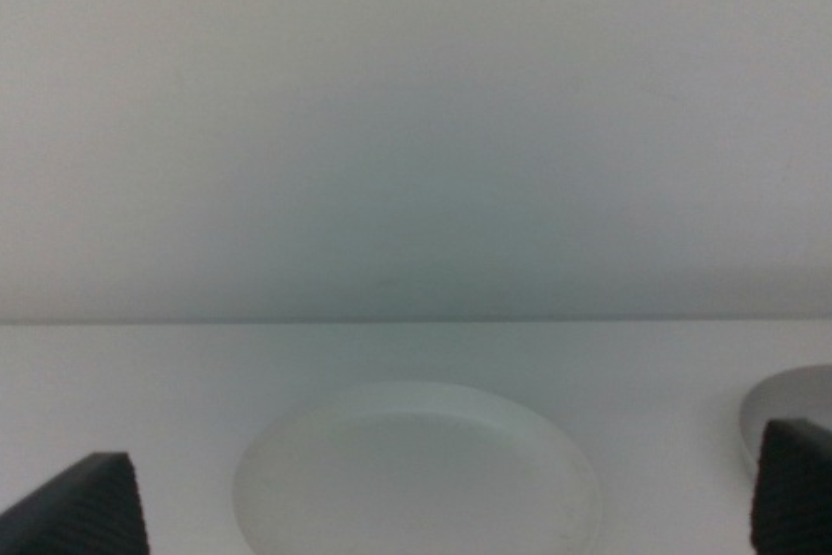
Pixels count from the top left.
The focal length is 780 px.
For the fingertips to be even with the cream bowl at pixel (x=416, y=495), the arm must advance 24 cm.
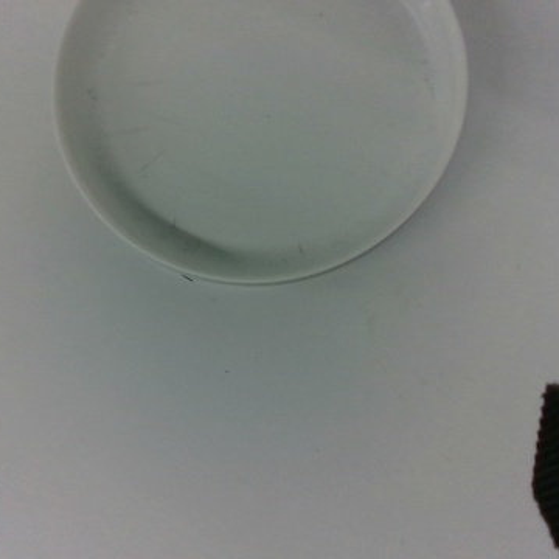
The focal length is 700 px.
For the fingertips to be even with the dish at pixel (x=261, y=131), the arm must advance 23 cm.
